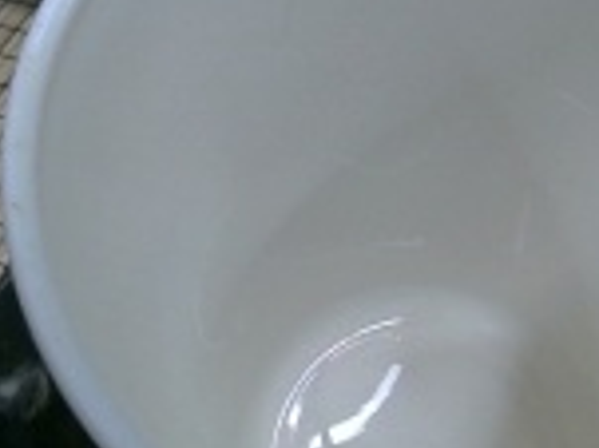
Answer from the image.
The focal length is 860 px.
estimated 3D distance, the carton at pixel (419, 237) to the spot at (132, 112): carton not found
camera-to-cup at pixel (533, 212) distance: 10.5 cm
